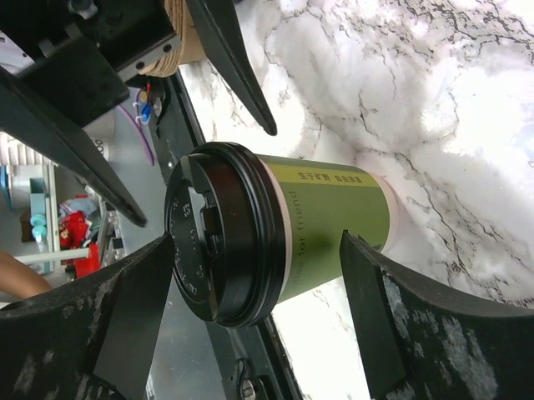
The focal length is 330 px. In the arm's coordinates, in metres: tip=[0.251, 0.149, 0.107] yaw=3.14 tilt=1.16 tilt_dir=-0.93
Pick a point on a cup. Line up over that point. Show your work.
Cup: at (256, 224)
Spot straight below the gripper: (255, 244)
Error right in the picture ~ 0.017 m
Error up in the picture ~ 0.011 m
Picture right, in the arm's axes = (cos(yaw), sin(yaw)) = (cos(3.14), sin(3.14)) = (-1.000, 0.002)
Picture up, in the arm's axes = (-sin(yaw), cos(yaw)) = (-0.002, -1.000)
Move = error right * picture right + error up * picture up = 0.017 * (-1.000, 0.002) + 0.011 * (-0.002, -1.000) = (-0.017, -0.011) m
Goal = tip + move = (0.251, 0.149) + (-0.017, -0.011) = (0.234, 0.138) m
Distance to move = sqrt((-0.017)**2 + (-0.011)**2) = 0.02025 m
Already lined up (within 0.02 m)? 0.02025 >= 0.02, so no
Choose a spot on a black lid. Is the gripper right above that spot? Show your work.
Black lid: at (223, 214)
Spot straight below the gripper: (255, 244)
Error right in the picture ~ 0.013 m (measured parallel to the ground, though from here the point appears left of the landing spot)
Error up in the picture ~ 0.016 m
Picture right, in the arm's axes = (cos(yaw), sin(yaw)) = (cos(3.14), sin(3.14)) = (-1.000, 0.002)
Picture up, in the arm's axes = (-sin(yaw), cos(yaw)) = (-0.002, -1.000)
Move = error right * picture right + error up * picture up = 0.013 * (-1.000, 0.002) + 0.016 * (-0.002, -1.000) = (-0.013, -0.016) m
Goal = tip + move = (0.251, 0.149) + (-0.013, -0.016) = (0.238, 0.133) m
Distance to move = sqrt((-0.013)**2 + (-0.016)**2) = 0.021 m
Lined up (within 0.02 m)? 0.021 >= 0.02, so no
